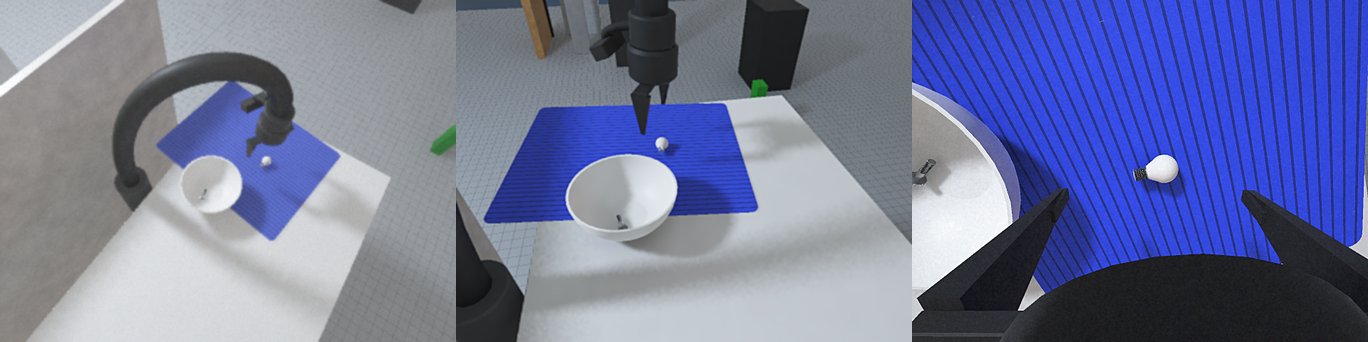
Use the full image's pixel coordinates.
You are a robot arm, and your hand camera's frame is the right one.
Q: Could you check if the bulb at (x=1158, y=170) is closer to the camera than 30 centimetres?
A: Yes.
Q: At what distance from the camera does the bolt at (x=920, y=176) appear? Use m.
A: 0.194 metres.
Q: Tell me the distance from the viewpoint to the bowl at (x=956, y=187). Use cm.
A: 21.0 centimetres.
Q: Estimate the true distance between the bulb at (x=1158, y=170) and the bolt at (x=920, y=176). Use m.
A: 0.205 metres.
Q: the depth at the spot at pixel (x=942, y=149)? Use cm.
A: 19.6 centimetres.
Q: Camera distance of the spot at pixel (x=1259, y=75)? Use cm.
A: 18.0 centimetres.
